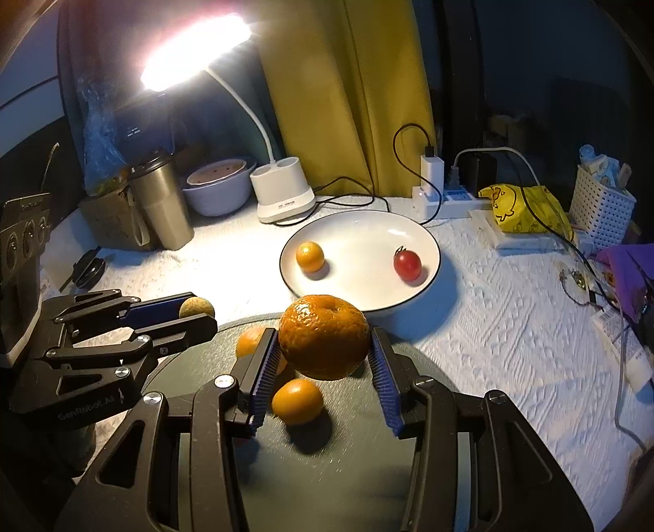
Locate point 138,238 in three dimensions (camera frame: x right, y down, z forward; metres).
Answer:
(-0.318, -0.051, 0.344)

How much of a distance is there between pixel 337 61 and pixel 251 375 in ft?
1.283

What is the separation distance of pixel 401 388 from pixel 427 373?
5.19 inches

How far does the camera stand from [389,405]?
0.075 metres

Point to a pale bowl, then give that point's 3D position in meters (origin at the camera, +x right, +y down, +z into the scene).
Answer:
(219, 192), at (-0.180, -0.129, 0.394)

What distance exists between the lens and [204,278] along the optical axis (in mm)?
316

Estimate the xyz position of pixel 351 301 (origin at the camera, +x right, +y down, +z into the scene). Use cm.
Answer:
(2.8, 3.4, 25.1)

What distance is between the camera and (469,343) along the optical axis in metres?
0.195

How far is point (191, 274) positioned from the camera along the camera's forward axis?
0.328 metres

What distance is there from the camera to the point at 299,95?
331 millimetres

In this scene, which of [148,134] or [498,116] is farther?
[148,134]

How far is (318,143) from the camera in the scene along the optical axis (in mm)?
393

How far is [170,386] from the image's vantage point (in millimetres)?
195

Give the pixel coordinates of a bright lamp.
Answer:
(196, 53)

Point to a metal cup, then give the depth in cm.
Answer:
(162,205), 32.7 cm

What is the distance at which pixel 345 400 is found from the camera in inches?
6.93

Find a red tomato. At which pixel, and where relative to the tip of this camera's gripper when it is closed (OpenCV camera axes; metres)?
(408, 264), offset (0.084, -0.040, 0.118)

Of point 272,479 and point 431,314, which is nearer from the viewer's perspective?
point 272,479

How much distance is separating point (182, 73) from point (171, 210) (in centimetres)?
21.6

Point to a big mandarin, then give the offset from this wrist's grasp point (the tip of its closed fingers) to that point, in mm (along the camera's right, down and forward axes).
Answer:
(325,342), offset (-1, -6, -28)

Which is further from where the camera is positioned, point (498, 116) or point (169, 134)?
point (169, 134)

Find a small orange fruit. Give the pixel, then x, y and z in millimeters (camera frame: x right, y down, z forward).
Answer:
(310, 257), at (-16, -12, 278)

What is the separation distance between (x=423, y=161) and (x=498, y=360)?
0.301m
